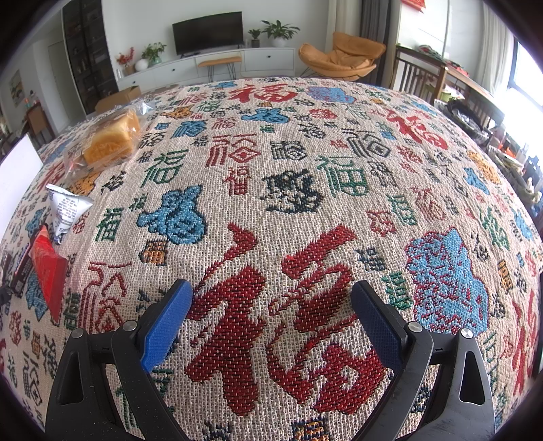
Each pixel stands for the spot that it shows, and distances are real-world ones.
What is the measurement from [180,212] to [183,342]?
92mm

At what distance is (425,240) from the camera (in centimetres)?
12.7

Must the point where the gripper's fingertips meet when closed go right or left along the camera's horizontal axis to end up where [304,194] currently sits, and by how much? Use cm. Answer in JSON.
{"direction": "right", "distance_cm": 2.6}

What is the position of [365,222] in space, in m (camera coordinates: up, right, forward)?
(0.002, 0.069, 0.138)

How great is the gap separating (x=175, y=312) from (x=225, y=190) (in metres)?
0.100

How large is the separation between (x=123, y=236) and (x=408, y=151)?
301 mm

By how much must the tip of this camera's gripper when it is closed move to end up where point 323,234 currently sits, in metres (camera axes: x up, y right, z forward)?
(0.030, 0.034, 0.003)

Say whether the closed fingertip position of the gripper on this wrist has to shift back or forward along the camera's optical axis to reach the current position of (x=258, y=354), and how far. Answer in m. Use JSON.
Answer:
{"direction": "back", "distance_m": 0.039}

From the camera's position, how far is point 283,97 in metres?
0.287

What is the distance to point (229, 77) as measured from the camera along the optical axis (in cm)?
204.6

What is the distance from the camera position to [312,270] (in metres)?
0.118

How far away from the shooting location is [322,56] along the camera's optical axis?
145.1cm

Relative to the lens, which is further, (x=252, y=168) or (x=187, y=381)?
(x=252, y=168)

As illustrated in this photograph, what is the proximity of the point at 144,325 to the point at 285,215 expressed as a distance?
0.356 feet

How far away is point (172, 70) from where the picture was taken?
1870 mm

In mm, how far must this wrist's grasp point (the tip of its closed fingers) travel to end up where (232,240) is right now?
36

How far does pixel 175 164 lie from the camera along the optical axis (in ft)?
0.599

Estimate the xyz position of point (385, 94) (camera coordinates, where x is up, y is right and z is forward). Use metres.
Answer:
(0.290, 0.259, 0.349)

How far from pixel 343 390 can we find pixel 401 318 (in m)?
0.047

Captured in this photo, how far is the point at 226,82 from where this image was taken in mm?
370

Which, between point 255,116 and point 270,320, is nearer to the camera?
point 270,320

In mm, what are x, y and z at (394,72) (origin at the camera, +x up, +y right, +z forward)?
(1580, 1305, 1454)

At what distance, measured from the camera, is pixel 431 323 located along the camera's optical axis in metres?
0.090

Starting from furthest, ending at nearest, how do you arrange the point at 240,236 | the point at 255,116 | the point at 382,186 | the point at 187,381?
the point at 255,116, the point at 382,186, the point at 240,236, the point at 187,381

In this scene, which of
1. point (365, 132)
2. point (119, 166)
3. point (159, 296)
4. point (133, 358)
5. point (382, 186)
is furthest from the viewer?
point (365, 132)

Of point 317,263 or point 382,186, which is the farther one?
point 382,186

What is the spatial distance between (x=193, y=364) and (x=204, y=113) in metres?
0.295
